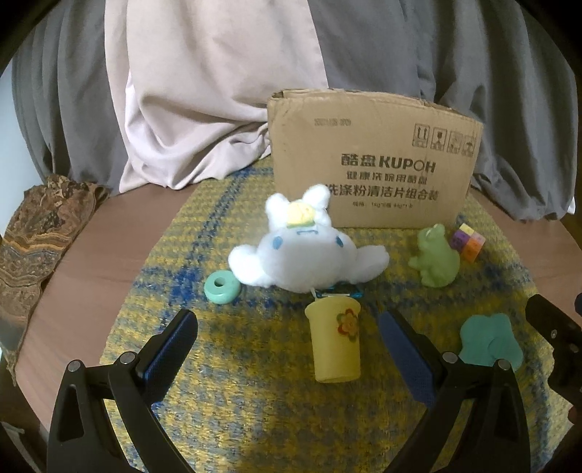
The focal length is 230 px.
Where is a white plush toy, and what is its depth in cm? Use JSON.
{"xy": [302, 253], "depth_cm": 17.1}
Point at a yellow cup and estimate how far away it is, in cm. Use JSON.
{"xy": [332, 316], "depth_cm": 14.4}
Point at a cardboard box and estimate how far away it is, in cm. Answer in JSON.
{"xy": [395, 160], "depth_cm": 19.2}
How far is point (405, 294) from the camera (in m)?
0.188
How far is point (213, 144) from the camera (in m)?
0.394
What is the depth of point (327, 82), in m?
0.379
